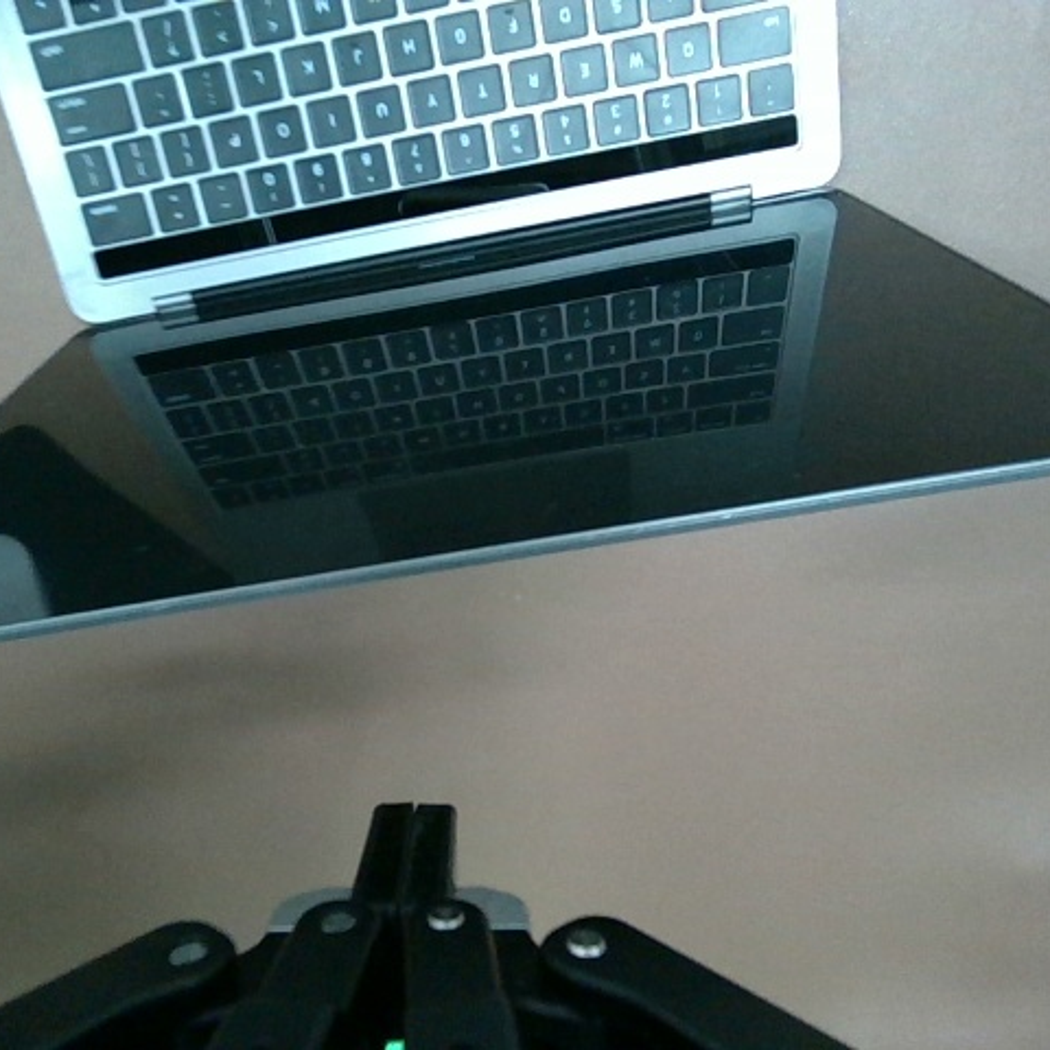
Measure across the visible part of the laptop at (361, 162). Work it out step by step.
Real size ~ 30.6 cm
Edges: (22, 162), (836, 162)
Apparent size = 836 - 22 = 814 px
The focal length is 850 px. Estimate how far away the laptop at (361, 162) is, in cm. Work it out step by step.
Distance = focal length * real size / apparent size = 850 * 30.6 / 814 = 32.0 cm
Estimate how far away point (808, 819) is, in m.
0.419
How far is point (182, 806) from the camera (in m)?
0.424
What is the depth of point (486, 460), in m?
0.203
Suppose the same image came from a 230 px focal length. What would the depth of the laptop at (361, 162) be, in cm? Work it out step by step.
Distance = focal length * real size / apparent size = 230 * 30.6 / 814 = 8.6 cm
